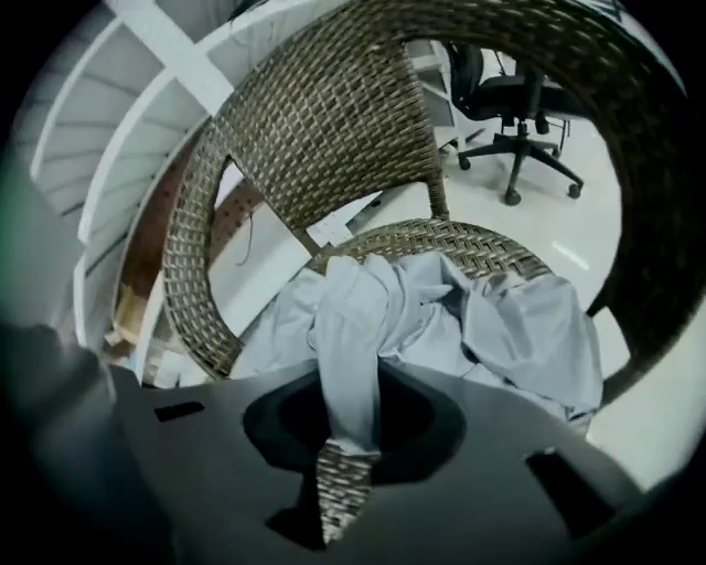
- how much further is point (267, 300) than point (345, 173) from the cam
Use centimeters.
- 55.4 cm
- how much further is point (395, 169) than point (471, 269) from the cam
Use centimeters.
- 3.4 cm
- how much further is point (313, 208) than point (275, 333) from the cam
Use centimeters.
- 5.1 cm
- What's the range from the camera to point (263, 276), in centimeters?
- 81.6 cm
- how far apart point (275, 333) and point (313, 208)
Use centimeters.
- 19.7 cm
